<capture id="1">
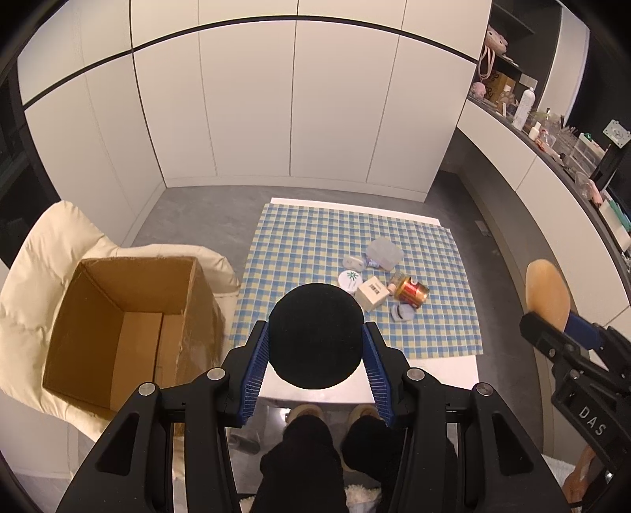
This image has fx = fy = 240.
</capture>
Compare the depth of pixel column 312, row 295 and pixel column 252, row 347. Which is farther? Pixel column 312, row 295.
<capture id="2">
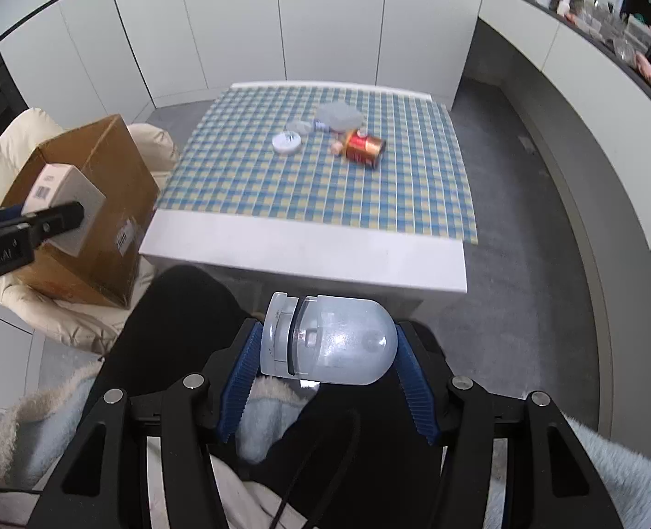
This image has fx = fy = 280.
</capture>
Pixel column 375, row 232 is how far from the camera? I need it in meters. Approximately 0.431 meters.
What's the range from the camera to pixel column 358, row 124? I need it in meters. Approximately 0.527 meters.
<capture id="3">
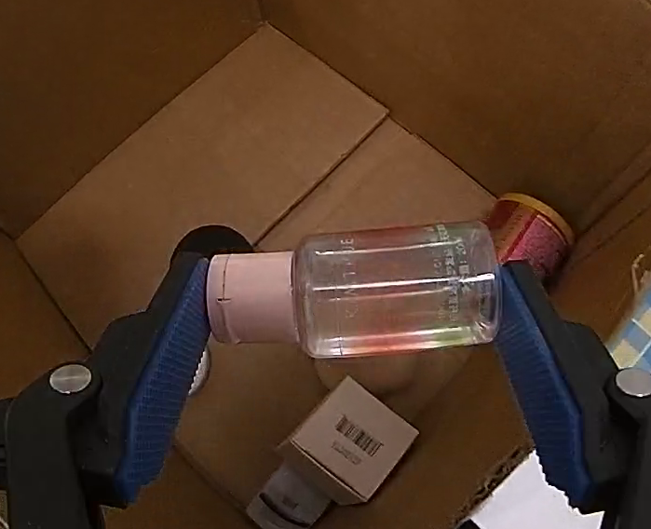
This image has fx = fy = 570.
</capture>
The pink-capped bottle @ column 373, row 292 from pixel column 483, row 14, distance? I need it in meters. Approximately 0.192 meters.
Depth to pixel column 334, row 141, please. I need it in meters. Approximately 0.388 meters.
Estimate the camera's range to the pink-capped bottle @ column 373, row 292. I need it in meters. Approximately 0.113 meters.
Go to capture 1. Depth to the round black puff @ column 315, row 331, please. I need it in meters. Approximately 0.113 meters.
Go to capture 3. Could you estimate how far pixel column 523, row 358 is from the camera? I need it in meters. Approximately 0.098 meters.
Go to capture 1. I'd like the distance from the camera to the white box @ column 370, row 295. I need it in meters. Approximately 0.484 meters.
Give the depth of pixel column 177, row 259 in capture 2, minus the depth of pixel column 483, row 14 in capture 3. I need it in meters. 0.172 meters.
